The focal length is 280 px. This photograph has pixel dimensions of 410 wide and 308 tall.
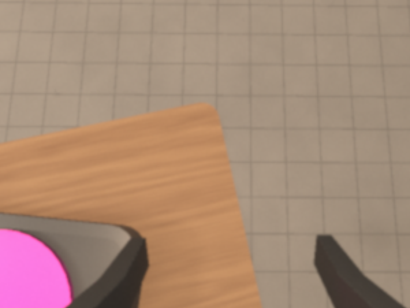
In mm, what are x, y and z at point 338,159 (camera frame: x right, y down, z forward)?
(83, 4, 167)

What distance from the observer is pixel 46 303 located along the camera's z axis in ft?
0.505

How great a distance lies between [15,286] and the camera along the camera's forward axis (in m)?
0.157

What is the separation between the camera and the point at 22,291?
0.156 metres

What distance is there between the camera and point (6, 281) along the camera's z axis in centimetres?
15.8

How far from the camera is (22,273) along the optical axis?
0.159 m

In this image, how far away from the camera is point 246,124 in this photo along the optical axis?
17.7 cm

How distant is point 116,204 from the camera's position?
171 mm

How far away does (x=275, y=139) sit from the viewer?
0.570 ft

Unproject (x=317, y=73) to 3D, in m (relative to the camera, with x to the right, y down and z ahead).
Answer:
(0.074, -0.052, 0.182)

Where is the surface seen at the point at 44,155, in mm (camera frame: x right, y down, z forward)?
(-96, 2, 182)

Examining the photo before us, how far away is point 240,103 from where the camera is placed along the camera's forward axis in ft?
0.594
